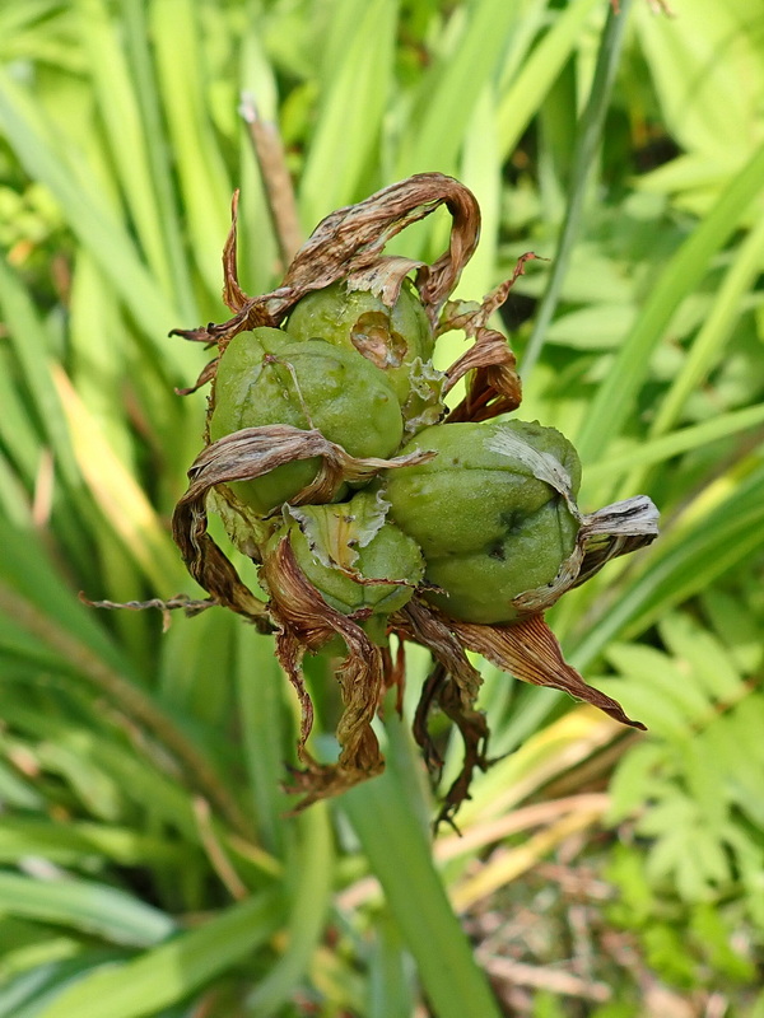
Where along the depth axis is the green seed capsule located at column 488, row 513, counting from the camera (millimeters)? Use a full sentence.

The green seed capsule located at column 488, row 513 has a depth from the camera of 117 mm.

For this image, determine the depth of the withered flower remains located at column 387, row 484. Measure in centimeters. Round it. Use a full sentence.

The withered flower remains located at column 387, row 484 lies at roughly 12 cm from the camera.

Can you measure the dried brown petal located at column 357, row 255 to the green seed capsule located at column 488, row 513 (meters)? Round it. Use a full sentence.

The dried brown petal located at column 357, row 255 and the green seed capsule located at column 488, row 513 are 0.03 m apart.

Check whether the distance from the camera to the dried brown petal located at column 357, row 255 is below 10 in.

Yes.

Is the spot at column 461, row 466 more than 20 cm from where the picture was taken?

No.

